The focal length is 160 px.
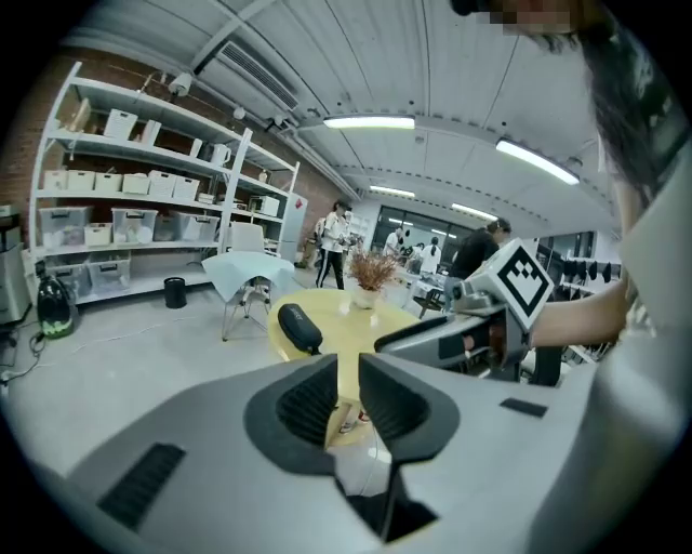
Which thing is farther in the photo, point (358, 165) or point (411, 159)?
point (358, 165)

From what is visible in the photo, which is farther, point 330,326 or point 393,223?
point 393,223

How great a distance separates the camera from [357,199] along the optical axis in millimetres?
4671

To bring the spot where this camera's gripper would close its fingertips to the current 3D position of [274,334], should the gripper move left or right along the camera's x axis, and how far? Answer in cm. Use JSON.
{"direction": "left", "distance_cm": 17.9}

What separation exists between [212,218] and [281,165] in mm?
1317

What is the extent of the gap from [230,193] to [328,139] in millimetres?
2341

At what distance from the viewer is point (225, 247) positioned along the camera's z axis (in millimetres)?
1672

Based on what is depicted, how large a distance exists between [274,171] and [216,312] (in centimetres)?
246.0

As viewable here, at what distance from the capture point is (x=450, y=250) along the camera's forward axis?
4.201 metres

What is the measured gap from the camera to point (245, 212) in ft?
5.943

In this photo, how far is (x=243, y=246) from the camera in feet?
5.646

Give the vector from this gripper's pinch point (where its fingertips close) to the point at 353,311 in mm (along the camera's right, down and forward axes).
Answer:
(12, 90, 501)

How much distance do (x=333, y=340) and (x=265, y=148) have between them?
10.485 ft

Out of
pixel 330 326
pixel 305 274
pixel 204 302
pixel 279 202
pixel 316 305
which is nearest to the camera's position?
pixel 330 326

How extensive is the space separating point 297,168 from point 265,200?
0.772 metres

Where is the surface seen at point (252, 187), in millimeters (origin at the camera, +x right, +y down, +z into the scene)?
(-1416, -1276, 2059)

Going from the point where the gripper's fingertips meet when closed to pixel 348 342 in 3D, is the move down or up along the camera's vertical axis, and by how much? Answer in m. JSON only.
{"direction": "down", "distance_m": 0.132}

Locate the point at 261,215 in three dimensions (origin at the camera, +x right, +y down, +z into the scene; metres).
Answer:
(-1.185, -0.789, 2.010)

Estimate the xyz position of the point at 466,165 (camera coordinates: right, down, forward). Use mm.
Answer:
(2094, -1917, 2180)

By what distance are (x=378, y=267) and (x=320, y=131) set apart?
3.308 meters

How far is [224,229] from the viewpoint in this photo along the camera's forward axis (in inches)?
62.78

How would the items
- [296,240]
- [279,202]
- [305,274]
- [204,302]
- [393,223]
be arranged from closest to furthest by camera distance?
[204,302] < [279,202] < [296,240] < [305,274] < [393,223]

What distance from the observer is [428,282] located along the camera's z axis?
2.325 meters

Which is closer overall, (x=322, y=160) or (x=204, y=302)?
(x=204, y=302)

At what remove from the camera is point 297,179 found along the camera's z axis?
3123 mm

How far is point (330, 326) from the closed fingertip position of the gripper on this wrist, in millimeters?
385

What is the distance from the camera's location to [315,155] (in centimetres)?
277.9
